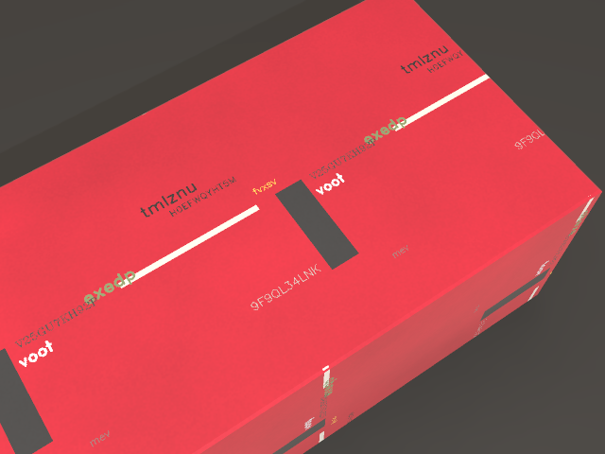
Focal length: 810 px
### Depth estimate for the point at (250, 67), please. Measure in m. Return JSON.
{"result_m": 0.231}

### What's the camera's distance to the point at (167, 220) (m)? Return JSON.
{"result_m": 0.207}

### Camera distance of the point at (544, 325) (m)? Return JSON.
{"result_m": 0.266}

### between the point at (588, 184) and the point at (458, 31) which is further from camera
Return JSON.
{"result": "point at (458, 31)"}

